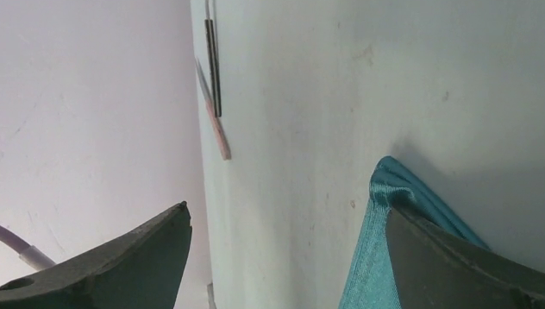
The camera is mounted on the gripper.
As for the spot at pixel x=339, y=60 and the spot at pixel x=115, y=134, the farther away is the spot at pixel x=115, y=134.
Along the camera's viewing axis, the spot at pixel x=29, y=211 is 694mm out.
Comparing the spot at pixel x=215, y=129 and the spot at pixel x=329, y=110, the smaller distance from the camera belongs to the spot at pixel x=329, y=110.
Checking the spot at pixel x=421, y=151 against the spot at pixel x=237, y=46, the farther from the camera turns out to be the spot at pixel x=237, y=46.
The estimated distance from the spot at pixel x=237, y=46 to the spot at pixel x=29, y=211 is 565mm.
The distance separating the spot at pixel x=215, y=129 and the spot at pixel x=421, y=151 is roughly 378mm.
